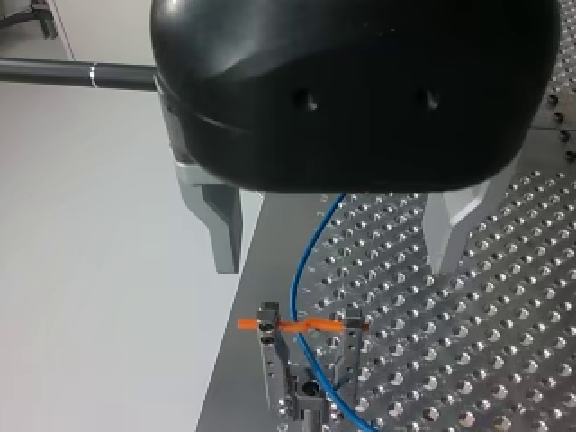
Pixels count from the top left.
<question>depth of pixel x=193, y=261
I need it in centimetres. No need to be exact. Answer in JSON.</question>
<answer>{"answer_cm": 136}</answer>
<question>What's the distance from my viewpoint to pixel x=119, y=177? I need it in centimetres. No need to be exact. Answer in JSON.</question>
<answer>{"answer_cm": 158}</answer>
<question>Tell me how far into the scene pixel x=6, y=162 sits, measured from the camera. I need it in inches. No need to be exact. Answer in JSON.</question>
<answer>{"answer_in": 65}</answer>
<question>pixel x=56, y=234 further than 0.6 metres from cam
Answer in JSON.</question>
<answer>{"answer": true}</answer>
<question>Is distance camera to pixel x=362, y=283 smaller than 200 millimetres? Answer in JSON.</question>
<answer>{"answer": false}</answer>
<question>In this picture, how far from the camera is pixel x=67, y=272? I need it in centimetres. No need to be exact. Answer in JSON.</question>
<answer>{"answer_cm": 133}</answer>
